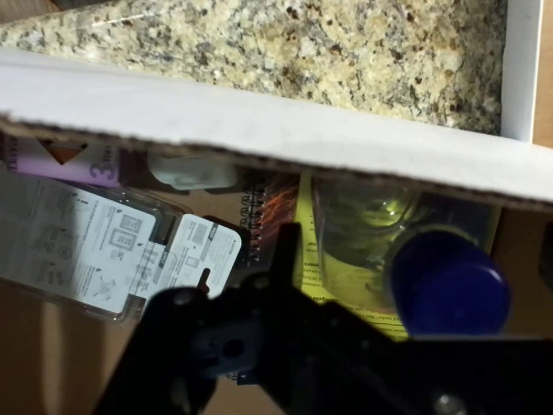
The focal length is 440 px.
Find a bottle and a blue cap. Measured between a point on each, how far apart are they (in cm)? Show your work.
Bottle: pixel (407, 267), depth ~ 12.2 cm
Blue cap: pixel (448, 283), depth ~ 11.2 cm
Offset in the image plane ~ 0.9 cm
Depth offset = 12.2 - 11.2 = 1.0 cm
Total distance = sqrt(offset in the image plane**2 + depth offset**2) = sqrt(0.9**2 + 1.0**2) = 1.3 cm
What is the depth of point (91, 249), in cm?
30.2
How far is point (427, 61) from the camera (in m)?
0.320
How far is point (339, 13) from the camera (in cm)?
30.5
